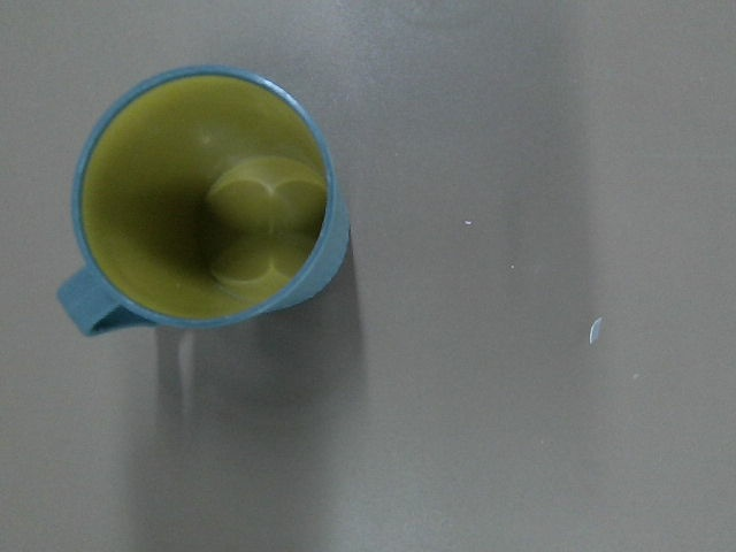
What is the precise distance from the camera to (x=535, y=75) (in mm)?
261

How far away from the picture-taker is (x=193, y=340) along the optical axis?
0.865ft

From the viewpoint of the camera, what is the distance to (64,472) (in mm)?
264

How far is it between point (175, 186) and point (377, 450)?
0.505 ft

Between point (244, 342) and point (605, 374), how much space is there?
175 mm

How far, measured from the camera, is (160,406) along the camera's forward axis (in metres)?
0.263

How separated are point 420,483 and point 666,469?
0.382ft

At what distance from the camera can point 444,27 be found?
0.263 m

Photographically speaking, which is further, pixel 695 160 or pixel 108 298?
pixel 695 160

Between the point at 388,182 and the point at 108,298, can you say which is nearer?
the point at 108,298

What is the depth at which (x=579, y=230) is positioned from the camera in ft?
0.842

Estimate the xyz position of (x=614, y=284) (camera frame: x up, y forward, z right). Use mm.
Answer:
(-5, 255, 118)

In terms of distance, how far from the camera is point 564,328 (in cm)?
25.5

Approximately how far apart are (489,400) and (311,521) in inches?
4.10

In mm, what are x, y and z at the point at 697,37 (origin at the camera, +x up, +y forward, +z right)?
(116, 258, 160)

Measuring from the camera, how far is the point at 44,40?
272 millimetres

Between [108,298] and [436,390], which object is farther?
[436,390]

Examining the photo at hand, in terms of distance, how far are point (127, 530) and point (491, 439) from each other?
0.184 metres

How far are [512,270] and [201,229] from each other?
153 mm

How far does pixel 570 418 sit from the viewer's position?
254 mm

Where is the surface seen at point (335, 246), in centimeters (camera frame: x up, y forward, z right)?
(1.1, 21.7, -1.4)
